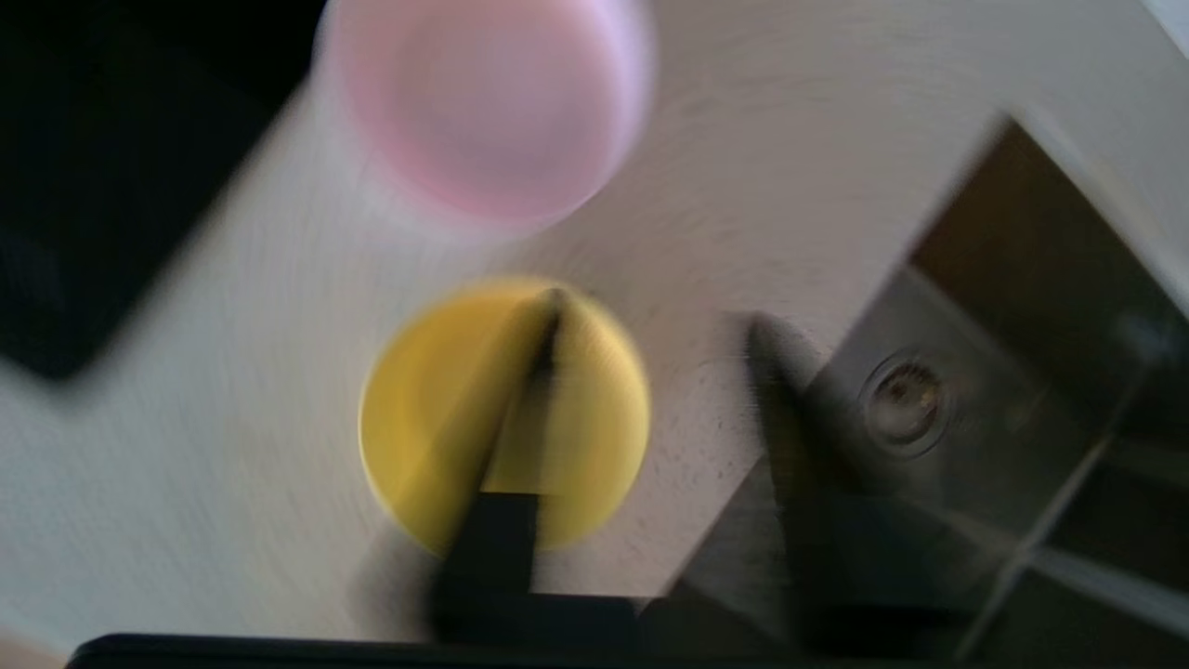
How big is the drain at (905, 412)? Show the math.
Actual size ≈ 10.4 cm
Edges: (905, 358), (905, 456)
Size in pixels = 456 − 358 = 98 px
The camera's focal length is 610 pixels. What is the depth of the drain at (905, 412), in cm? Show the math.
Depth = focal length × actual size ÷ size in pixels = 610 × 10.4 ÷ 98 = 64.7 cm
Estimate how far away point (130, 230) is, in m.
0.251
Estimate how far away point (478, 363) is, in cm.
29.4
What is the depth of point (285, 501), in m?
0.280
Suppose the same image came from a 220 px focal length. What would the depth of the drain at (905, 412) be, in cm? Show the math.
Depth = focal length × actual size ÷ size in pixels = 220 × 10.4 ÷ 98 = 23.3 cm
